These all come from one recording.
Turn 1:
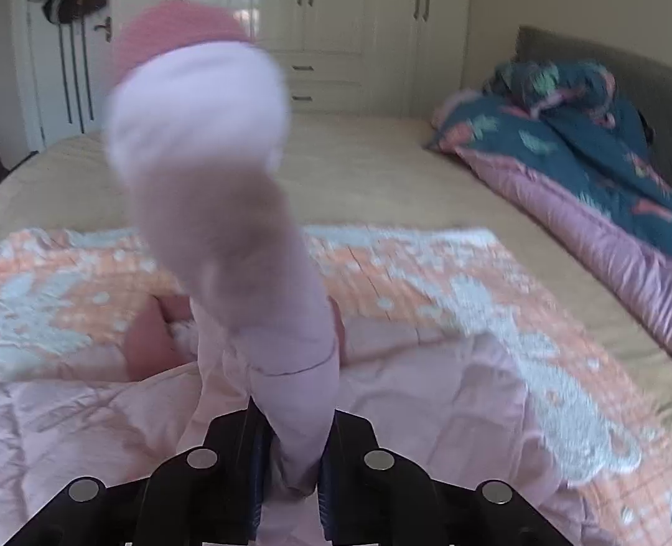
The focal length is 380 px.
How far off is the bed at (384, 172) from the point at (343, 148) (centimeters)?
It comes to 21.8cm.
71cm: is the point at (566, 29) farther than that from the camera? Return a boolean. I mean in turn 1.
True
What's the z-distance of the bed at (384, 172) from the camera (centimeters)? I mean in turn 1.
96.9cm.
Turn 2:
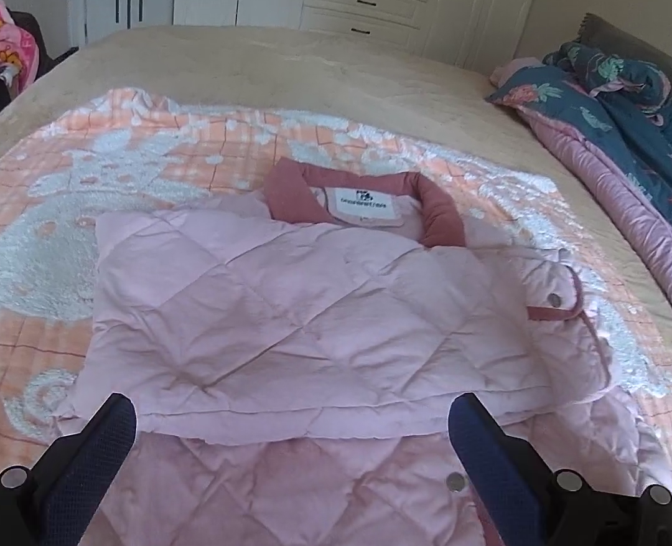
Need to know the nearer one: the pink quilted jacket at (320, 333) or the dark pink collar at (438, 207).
Looks like the pink quilted jacket.
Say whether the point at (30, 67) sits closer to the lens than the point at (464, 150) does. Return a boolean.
False
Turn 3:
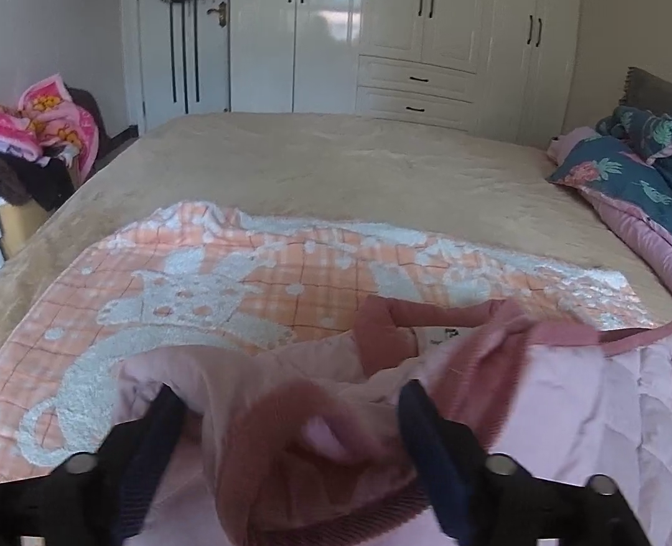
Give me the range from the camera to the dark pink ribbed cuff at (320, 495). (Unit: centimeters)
It's 9.6cm away.
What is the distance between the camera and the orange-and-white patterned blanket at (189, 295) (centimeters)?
I'd estimate 45.8cm.
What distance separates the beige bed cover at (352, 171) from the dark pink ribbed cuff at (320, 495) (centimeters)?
Around 87.7cm, point to point.
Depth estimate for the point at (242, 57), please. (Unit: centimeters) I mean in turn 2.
Roughly 89.8cm.
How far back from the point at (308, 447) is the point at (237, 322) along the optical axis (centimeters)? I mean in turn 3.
Estimated 33.3cm.
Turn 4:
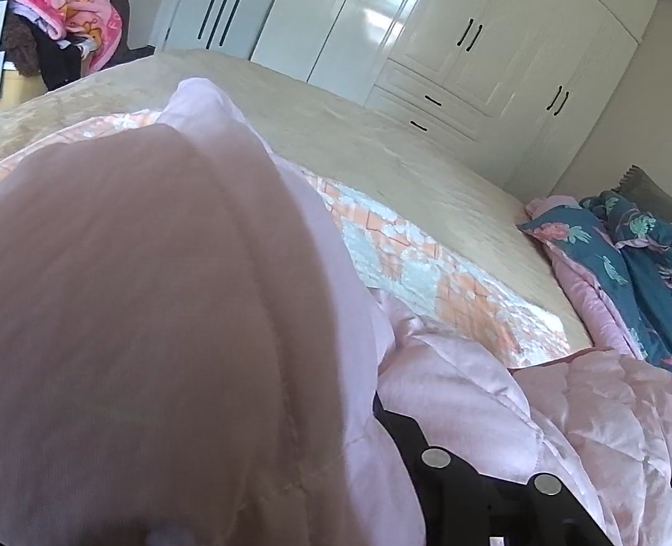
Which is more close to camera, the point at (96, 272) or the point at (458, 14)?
The point at (96, 272) is in front.
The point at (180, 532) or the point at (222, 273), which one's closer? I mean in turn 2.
The point at (180, 532) is closest.
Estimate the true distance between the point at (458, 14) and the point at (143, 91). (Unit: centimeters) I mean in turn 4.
Approximately 218.0cm.
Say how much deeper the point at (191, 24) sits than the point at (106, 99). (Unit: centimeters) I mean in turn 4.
The point at (191, 24) is farther by 189.3cm.
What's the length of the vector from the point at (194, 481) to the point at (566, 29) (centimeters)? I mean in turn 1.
Around 241.3cm, point to point.
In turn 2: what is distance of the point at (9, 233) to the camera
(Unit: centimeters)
About 30.7cm.
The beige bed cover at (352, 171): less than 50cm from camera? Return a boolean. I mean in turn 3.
False
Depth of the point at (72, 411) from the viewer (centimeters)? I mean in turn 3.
Around 29.0cm.
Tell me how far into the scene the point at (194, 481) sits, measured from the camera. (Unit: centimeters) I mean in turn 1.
The point at (194, 481) sits about 6.3cm away.
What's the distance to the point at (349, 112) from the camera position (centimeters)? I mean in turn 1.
I'd say 247.2cm.
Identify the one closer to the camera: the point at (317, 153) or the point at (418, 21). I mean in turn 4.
The point at (317, 153) is the nearer one.
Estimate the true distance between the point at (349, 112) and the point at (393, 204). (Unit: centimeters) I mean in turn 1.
approx 192.3cm
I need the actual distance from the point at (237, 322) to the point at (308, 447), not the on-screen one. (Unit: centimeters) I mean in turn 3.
Approximately 35.0cm.
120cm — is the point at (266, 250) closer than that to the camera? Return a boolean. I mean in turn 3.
True
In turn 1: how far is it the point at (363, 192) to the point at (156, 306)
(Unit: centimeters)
Roughly 55.4cm in a straight line.
